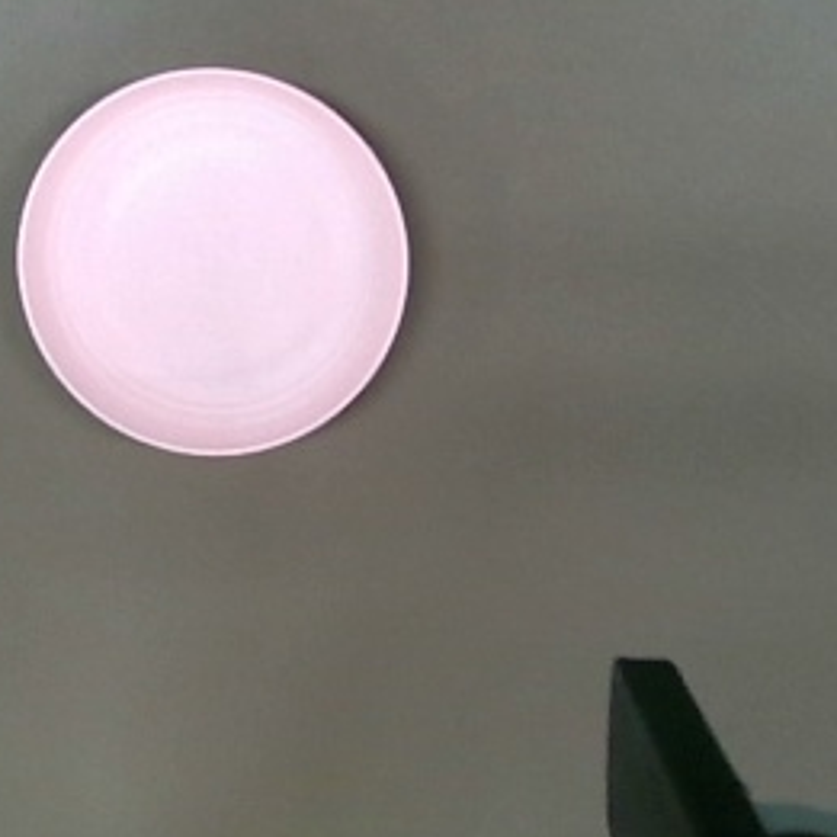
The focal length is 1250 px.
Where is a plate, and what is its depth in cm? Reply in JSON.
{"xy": [216, 251], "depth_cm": 65.7}
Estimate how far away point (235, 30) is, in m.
0.643
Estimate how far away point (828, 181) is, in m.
0.658
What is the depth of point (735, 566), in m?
0.692
